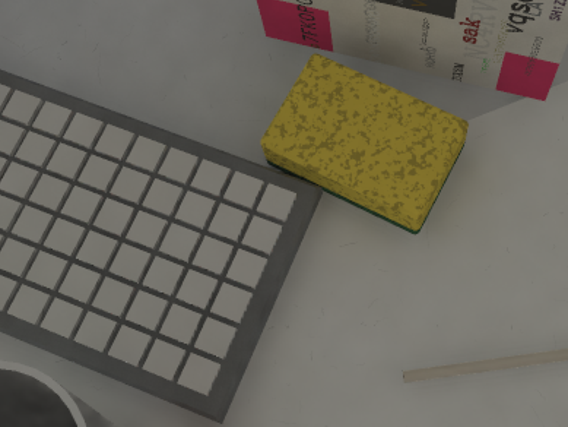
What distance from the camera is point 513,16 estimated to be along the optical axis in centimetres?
39.5

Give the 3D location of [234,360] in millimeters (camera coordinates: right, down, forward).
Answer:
(-24, 72, 422)

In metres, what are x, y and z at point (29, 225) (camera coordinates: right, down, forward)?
(-0.131, 0.006, 0.455)

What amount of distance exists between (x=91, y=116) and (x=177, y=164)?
58 millimetres

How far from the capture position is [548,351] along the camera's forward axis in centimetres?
41.3

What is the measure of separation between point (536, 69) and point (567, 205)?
0.074m

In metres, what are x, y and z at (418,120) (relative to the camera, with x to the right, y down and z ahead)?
(0.070, -0.048, 0.435)

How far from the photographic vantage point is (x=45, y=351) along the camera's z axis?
450 millimetres

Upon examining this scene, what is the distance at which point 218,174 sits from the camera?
0.452 metres

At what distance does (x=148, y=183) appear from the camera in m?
0.457

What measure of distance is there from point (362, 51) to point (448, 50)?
5.3cm

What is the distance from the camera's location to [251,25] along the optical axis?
0.499 meters

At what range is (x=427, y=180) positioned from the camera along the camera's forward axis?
16.71 inches

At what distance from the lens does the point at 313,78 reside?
45.0cm

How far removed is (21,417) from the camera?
391 millimetres
